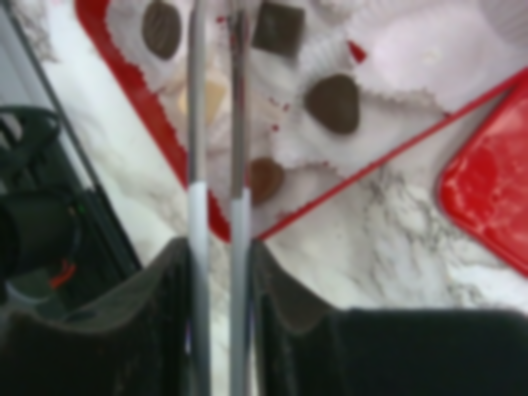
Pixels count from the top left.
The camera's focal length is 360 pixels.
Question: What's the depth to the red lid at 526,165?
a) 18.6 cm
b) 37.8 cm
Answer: a

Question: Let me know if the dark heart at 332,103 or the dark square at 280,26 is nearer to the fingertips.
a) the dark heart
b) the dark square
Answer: a

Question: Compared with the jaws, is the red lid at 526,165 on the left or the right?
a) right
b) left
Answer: a

